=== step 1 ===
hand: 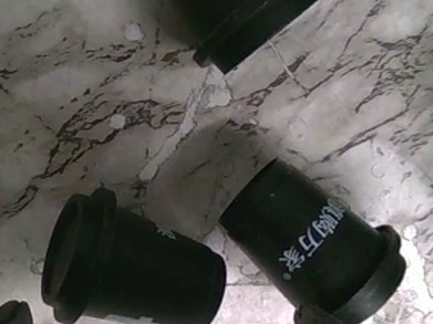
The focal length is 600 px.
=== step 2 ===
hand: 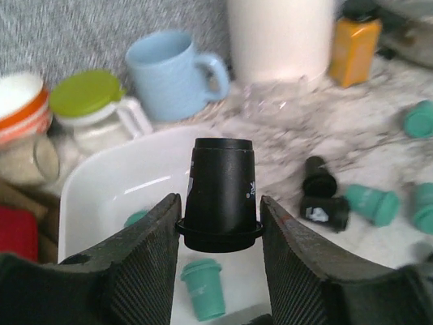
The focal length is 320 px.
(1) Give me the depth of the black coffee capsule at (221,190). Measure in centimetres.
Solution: approx. 12.7 centimeters
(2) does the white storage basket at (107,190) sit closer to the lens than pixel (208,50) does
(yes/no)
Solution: yes
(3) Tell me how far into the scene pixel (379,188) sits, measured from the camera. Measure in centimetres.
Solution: approx. 32.6 centimeters
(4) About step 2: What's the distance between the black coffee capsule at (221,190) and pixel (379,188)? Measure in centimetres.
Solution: approx. 26.1 centimeters
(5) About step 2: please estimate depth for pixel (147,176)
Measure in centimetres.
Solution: approx. 35.8 centimeters
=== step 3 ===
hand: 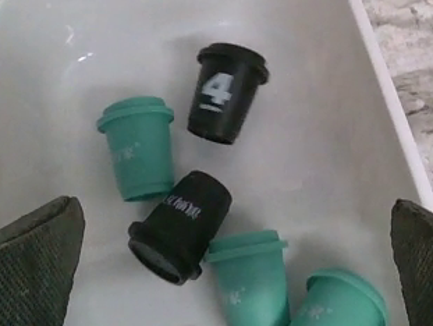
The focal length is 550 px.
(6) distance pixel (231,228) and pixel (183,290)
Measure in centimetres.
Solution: approx. 3.6 centimeters
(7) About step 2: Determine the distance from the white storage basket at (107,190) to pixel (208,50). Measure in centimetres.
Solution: approx. 29.4 centimeters
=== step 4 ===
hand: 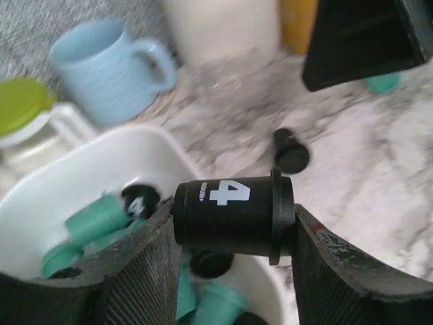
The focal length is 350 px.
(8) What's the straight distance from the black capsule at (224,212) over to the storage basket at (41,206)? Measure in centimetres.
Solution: approx. 25.0 centimeters
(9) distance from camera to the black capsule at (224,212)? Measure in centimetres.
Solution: approx. 12.9 centimeters
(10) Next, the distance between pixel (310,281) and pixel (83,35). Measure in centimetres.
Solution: approx. 40.7 centimeters
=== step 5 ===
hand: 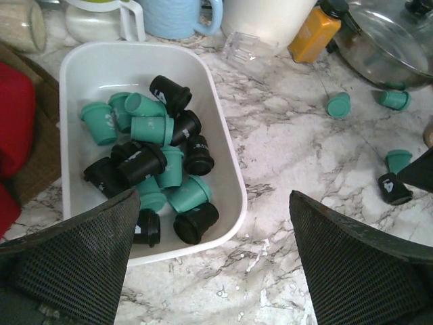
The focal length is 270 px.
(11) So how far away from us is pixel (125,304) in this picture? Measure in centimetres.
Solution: approx. 25.0 centimeters
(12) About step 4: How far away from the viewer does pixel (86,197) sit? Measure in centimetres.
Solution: approx. 34.6 centimeters
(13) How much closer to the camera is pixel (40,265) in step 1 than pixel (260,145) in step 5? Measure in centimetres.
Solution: 20.7 centimeters
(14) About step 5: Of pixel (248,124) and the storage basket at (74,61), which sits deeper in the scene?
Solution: pixel (248,124)
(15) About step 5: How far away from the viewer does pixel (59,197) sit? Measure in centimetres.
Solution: approx. 27.3 centimeters
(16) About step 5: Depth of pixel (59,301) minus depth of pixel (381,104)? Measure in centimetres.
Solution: approx. -41.7 centimeters
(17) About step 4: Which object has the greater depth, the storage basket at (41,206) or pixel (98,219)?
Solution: the storage basket at (41,206)
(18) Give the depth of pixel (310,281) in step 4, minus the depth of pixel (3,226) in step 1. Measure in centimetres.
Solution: -6.7 centimeters
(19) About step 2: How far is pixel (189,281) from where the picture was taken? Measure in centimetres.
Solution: approx. 25.8 centimeters
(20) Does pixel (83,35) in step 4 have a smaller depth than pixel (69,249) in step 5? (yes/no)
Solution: no
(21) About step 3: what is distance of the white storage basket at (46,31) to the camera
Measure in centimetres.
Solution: approx. 26.3 centimeters
